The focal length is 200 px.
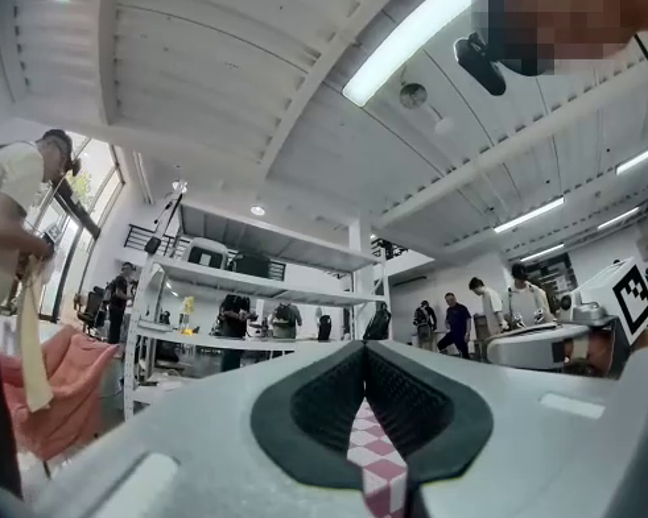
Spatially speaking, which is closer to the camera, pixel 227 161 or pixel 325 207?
pixel 227 161

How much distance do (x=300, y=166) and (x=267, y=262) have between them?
1419 millimetres

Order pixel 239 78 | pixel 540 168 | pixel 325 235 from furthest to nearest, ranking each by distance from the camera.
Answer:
1. pixel 325 235
2. pixel 540 168
3. pixel 239 78

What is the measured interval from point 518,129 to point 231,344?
352.0cm

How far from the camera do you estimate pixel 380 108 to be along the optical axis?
1598 mm

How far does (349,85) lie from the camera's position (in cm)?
112.6

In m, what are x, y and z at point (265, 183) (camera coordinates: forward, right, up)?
(2.498, -0.776, 0.963)

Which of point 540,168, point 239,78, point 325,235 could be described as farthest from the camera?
point 325,235

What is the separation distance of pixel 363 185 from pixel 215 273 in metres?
2.215

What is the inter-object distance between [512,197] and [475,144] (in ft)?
5.301

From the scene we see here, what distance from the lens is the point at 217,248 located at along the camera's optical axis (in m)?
1.550

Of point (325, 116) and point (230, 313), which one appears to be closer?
point (325, 116)

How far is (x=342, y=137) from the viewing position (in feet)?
6.541

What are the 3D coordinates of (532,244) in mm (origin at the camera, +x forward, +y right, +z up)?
(3701, 5736, 309)

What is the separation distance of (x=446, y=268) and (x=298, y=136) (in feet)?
17.266

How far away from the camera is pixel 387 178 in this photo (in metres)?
2.526

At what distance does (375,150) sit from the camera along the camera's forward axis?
2109 mm

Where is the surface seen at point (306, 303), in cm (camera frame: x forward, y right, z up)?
(237.3, -20.9, -53.2)

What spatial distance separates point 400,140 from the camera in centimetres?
191.1

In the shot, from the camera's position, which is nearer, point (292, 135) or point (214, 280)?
point (214, 280)

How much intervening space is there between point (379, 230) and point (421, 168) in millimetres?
1355

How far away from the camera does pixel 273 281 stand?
5.025 ft

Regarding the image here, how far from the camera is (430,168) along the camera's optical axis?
2.219 m
